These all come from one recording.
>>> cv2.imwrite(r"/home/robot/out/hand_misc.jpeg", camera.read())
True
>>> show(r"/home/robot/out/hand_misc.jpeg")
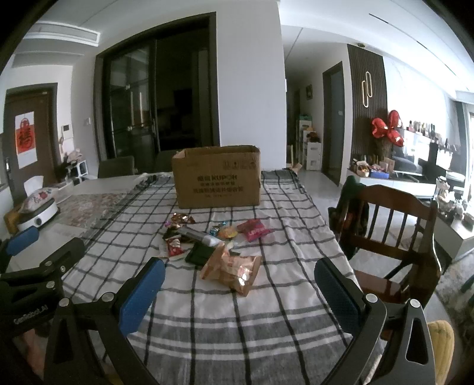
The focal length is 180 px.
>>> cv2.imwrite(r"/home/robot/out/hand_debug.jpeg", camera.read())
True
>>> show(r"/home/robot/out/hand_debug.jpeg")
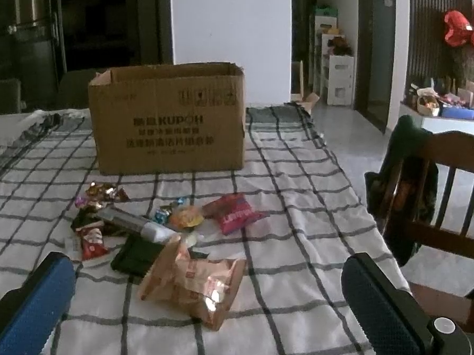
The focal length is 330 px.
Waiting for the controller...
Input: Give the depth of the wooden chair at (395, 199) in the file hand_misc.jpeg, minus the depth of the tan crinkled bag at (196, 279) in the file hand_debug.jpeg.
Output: 6.6 inches.
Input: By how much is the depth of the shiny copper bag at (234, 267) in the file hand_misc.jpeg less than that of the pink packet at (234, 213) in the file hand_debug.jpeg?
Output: 4.5 inches.
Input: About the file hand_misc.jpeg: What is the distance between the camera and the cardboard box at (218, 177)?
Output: 18.5 inches.
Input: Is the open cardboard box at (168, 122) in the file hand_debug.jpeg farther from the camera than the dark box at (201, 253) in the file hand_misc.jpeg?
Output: Yes.
